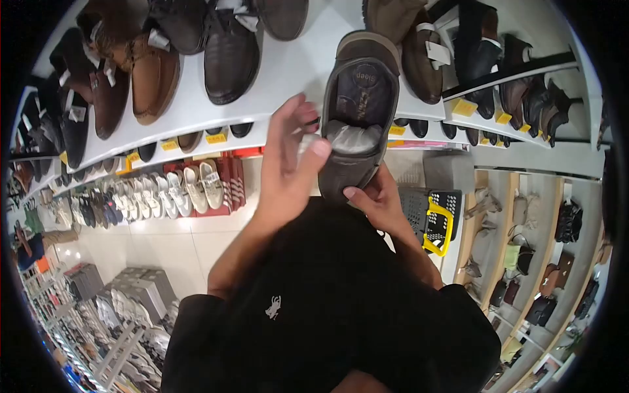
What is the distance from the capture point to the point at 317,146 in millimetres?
185

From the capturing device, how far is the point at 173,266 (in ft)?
4.551

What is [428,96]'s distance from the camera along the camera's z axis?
318mm

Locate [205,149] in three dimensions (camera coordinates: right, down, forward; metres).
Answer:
(-0.407, -0.166, 0.666)

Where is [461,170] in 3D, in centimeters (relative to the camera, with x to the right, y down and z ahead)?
(113.6, -17.1, 123.3)

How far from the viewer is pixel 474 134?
31.34 inches

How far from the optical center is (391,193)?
0.302 m

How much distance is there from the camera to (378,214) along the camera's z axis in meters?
0.301

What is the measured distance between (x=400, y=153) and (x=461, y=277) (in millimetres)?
1405

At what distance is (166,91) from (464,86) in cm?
59.3

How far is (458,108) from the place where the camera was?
0.349 metres

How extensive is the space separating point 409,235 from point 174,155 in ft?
2.712

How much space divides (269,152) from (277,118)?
40 millimetres

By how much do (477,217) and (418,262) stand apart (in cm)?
163.7

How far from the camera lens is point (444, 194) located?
129.1 cm

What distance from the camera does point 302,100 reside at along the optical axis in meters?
0.223

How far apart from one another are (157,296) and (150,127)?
162.6cm

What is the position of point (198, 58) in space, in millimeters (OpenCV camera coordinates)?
(-228, -266, 279)
